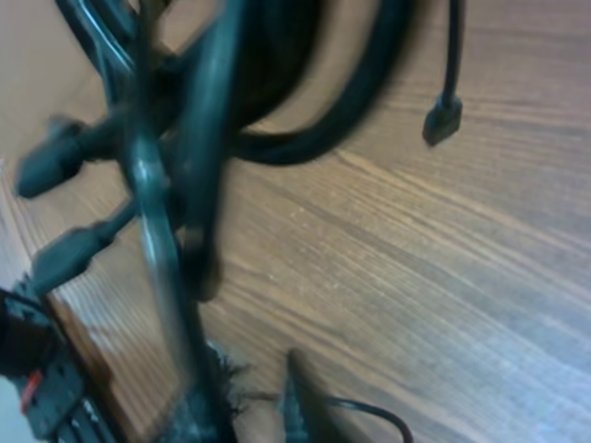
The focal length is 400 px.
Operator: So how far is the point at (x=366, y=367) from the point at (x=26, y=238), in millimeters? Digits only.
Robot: 584
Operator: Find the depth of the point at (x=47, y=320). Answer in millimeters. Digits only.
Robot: 440
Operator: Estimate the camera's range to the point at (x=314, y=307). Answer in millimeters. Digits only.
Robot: 368
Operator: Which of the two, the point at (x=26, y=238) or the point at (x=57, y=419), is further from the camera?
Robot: point at (x=26, y=238)
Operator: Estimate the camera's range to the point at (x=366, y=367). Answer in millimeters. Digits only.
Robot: 325
